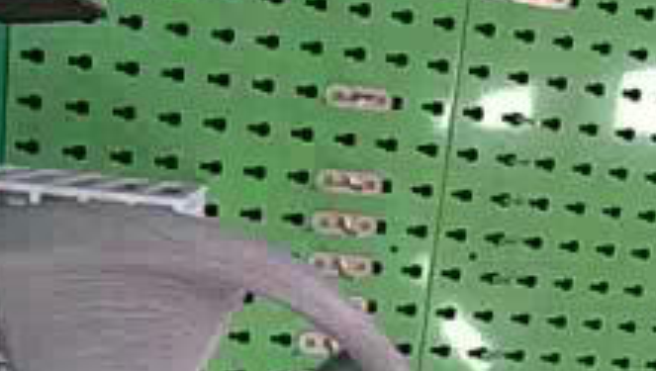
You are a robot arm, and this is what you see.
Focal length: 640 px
Input: The wheel at <140, 250> to the spot at pixel <87, 87>, how far, in cm? Leave out the unit.
Output: 57.3
Input: How far off is the wheel at <140, 250> from whoever took this picture, in cm? Leave out the unit.
Output: 21.2
Input: Estimate the camera's range to the spot at pixel <467, 218>. Give it in cm. Leave out the unit.
Output: 76.3
Input: Which is at a greater distance from the camera, the spot at pixel <235, 164> or the spot at pixel <10, 185>?
Output: spot at pixel <235, 164>
